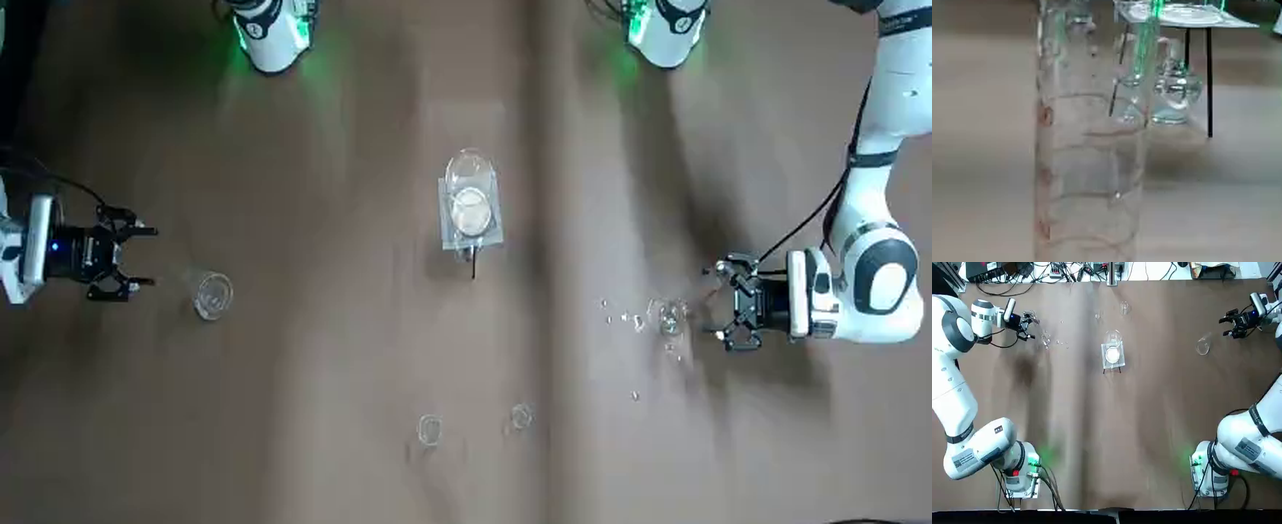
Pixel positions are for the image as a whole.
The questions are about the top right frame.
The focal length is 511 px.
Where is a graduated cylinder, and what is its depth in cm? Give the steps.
Pixel: (1091, 140)
Edge pixels: (1036, 126), (1147, 129)
Span in the image = sqrt((1147 - 1036)^2 + (129 - 126)^2) = 111 px
Actual span: about 3.1 cm
Depth = focal length * actual span / span in the image = 511 * 3.1 / 111 = 14.3 cm
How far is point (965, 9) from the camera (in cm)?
120.3
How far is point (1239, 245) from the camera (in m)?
0.39
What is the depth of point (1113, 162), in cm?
14.3
